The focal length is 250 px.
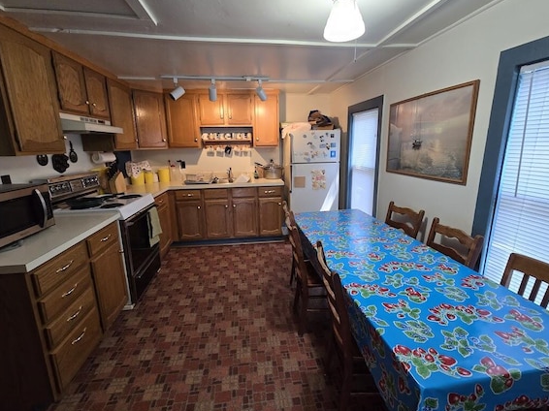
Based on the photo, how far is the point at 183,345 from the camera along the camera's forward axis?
1.94 m

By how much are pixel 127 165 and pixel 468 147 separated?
151 inches

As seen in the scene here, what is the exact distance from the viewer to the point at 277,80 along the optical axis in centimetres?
319

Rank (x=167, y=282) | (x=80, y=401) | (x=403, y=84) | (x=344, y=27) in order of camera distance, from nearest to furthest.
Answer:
1. (x=344, y=27)
2. (x=80, y=401)
3. (x=403, y=84)
4. (x=167, y=282)

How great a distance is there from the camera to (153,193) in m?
3.06

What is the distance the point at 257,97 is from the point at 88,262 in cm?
302

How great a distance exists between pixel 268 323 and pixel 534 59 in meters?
2.48

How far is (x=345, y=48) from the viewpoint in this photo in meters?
2.17

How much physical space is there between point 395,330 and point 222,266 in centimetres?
250

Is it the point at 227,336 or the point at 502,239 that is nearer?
the point at 502,239

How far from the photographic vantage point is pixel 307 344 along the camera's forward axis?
6.27 feet

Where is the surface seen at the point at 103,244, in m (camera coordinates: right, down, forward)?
(-1.32, 0.30, 1.97)

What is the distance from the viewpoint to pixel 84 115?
7.65 ft

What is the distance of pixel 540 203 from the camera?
1.41 m

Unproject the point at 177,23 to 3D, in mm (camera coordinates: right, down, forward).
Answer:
(-672, -1263, 1695)

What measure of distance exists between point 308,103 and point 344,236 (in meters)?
2.94

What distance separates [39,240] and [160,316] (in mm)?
1126

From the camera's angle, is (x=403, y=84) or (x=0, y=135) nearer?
(x=0, y=135)

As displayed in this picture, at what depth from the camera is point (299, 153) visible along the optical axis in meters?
3.55

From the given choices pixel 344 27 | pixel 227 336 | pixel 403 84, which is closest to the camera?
pixel 344 27

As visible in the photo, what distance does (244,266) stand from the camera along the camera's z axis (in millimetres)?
3170

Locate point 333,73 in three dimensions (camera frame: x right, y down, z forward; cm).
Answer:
(71, -160, 294)

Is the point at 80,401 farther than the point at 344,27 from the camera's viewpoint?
Yes
